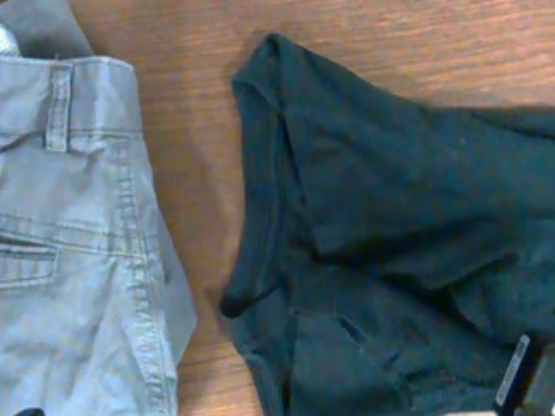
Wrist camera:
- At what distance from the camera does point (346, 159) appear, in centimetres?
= 34.1
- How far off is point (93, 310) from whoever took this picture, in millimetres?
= 285
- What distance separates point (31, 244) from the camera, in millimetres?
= 287
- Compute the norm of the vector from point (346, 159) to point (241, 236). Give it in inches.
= 3.1
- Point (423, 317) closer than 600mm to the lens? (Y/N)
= Y
